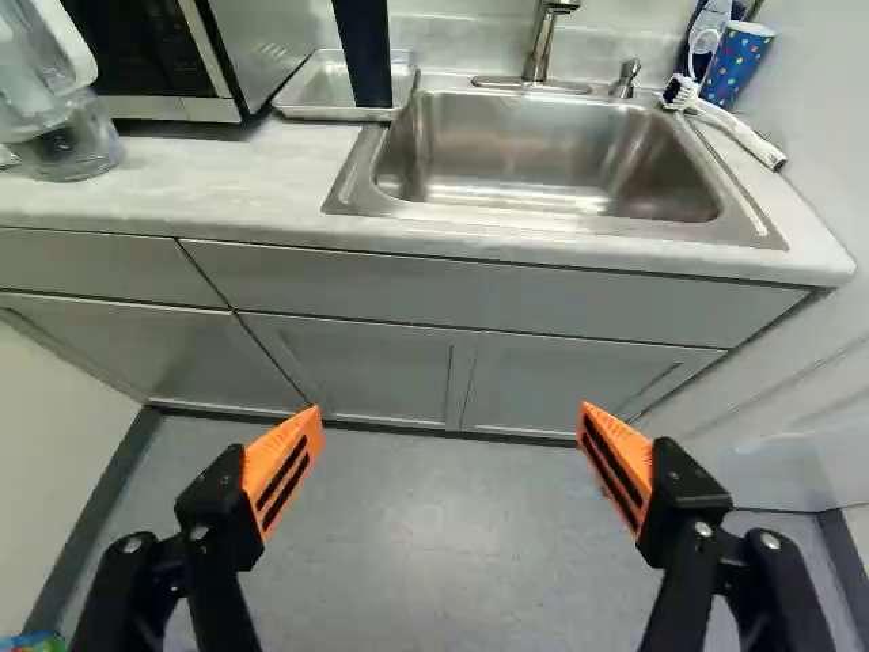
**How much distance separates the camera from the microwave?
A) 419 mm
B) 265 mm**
A

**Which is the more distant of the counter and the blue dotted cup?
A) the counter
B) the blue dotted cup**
B

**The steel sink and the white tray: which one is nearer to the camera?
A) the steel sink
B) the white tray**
B

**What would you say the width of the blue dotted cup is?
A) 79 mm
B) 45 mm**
A

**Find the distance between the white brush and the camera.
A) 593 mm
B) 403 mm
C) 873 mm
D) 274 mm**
A

